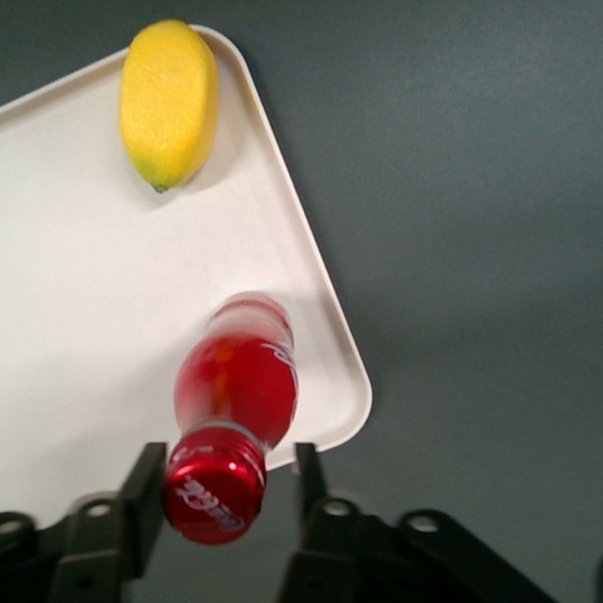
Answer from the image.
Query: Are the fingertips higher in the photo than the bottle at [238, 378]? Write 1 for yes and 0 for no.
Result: 0
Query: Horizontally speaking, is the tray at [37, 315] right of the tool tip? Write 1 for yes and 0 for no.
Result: 0
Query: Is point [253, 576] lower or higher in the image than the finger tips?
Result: lower
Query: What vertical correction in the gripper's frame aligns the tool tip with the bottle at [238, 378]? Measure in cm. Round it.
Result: up 2 centimeters
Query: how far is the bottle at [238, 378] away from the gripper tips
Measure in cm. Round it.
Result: 3 centimeters
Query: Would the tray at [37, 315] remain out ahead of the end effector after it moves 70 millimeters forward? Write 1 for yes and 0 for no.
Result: 1
